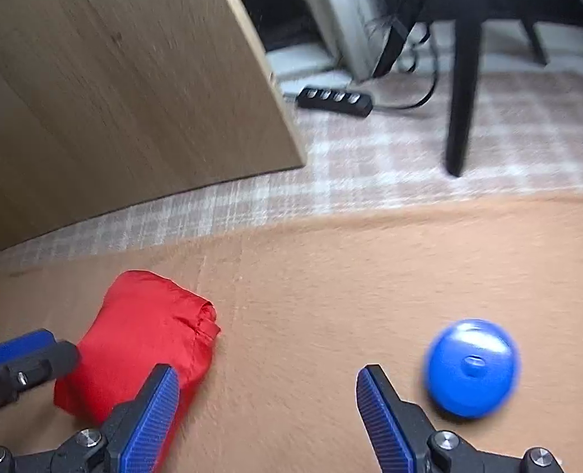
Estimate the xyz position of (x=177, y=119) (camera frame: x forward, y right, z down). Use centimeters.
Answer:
(24.7, -8.6, -9.3)

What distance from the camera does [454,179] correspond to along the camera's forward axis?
21.8 centimetres

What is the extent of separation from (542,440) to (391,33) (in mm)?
297

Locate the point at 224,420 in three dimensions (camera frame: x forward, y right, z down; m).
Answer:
(0.187, -0.040, 0.112)

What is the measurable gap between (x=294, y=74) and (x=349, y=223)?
19.3 centimetres

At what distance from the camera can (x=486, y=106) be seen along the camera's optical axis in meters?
0.241

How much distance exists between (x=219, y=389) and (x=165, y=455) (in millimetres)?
63

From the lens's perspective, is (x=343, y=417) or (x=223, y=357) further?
(x=223, y=357)

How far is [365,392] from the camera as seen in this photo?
4.00 inches

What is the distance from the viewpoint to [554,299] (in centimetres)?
15.4

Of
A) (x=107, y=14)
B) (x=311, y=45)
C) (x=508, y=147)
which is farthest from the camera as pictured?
(x=311, y=45)

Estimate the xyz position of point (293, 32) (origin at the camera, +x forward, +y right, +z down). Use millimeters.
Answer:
(318, 6, -216)

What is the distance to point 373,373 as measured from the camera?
10.3 cm

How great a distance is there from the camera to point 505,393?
13.3cm

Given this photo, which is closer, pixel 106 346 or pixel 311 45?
pixel 106 346

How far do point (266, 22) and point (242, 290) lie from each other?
0.899ft

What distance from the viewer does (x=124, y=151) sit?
0.275 m

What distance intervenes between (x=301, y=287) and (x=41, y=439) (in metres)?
0.294

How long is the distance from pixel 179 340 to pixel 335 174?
160 mm

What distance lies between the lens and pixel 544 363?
140mm

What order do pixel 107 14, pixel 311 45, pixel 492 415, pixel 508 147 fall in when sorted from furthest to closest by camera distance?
1. pixel 311 45
2. pixel 508 147
3. pixel 107 14
4. pixel 492 415

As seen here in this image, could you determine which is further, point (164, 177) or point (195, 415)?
point (164, 177)

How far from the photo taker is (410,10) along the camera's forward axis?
0.688 ft
